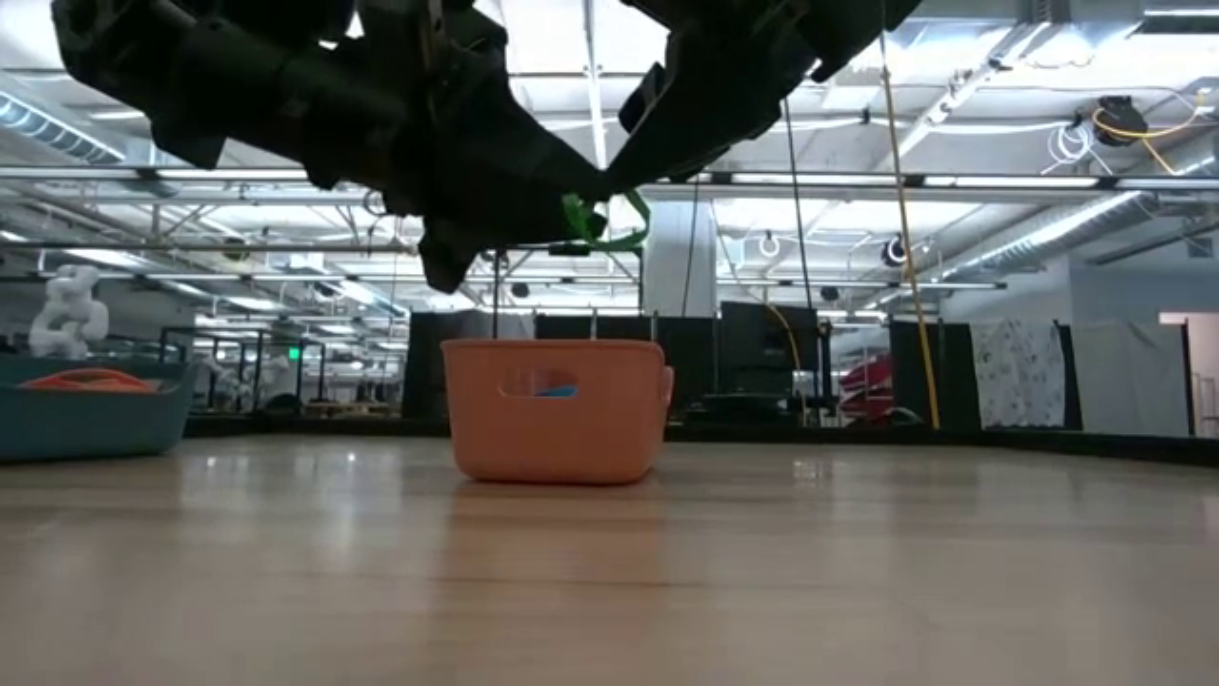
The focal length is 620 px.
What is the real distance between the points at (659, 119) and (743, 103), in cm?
4.0
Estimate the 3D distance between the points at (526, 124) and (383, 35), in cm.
7.9
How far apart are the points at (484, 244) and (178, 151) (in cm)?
15.0
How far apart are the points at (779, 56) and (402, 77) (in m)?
0.182
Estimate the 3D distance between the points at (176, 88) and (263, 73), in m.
0.046
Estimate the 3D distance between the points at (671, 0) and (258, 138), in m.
0.216
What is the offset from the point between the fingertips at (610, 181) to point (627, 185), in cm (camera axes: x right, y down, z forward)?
0.8, 0.2, -0.2
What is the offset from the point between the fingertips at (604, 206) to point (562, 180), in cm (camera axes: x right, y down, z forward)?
-1.8, -0.7, -2.4
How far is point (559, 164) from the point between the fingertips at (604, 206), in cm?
3.3
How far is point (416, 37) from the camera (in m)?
0.240
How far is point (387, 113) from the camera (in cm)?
27.5
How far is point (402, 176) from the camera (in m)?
0.292
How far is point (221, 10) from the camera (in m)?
0.293
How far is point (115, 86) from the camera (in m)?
0.299
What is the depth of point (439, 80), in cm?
25.4
